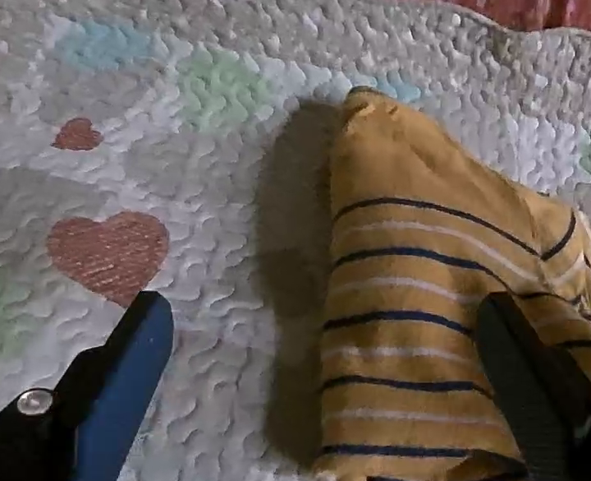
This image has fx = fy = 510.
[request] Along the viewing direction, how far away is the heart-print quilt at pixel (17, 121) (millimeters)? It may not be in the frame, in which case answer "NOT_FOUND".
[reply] 425
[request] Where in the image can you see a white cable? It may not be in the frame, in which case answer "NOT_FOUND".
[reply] NOT_FOUND
